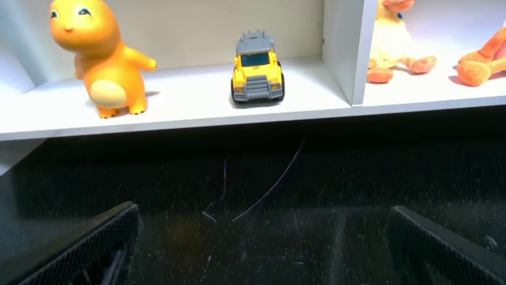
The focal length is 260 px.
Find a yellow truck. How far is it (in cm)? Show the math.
Location: (257, 67)
Edges: (234, 66), (281, 66)
Span in pixels = 281 - 234 = 47 px
Actual span: about 5.5 cm
Distance = focal length * actual span / span in pixels = 260 * 5.5 / 47 = 30.4 cm
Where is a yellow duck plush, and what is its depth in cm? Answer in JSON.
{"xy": [393, 47], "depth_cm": 33.8}
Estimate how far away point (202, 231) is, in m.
0.283
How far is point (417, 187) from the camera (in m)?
0.304
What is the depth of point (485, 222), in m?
0.257
